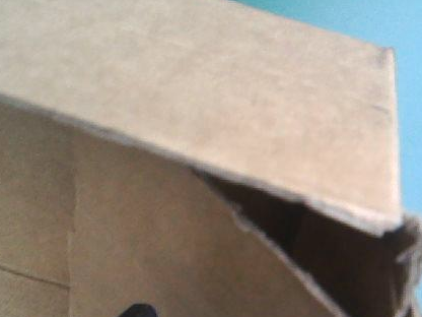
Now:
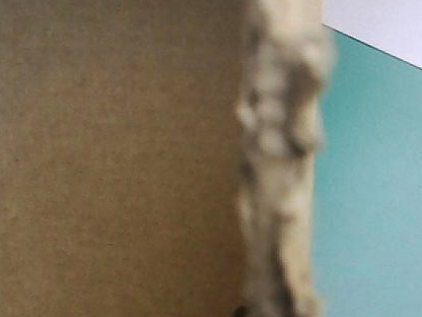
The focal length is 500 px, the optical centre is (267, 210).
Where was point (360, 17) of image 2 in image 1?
out of view
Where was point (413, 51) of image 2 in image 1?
out of view
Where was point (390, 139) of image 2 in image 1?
out of view
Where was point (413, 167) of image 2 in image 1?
out of view
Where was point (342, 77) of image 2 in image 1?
out of view
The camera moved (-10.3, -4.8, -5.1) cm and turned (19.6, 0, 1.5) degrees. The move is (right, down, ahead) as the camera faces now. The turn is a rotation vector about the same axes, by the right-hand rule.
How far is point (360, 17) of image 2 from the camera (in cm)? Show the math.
Same point in image 1: out of view, so can't triangulate
Depth by eye ≈ 49.2 cm
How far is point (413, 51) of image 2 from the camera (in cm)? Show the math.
Same point in image 1: out of view, so can't triangulate
Depth by eye ≈ 47.5 cm
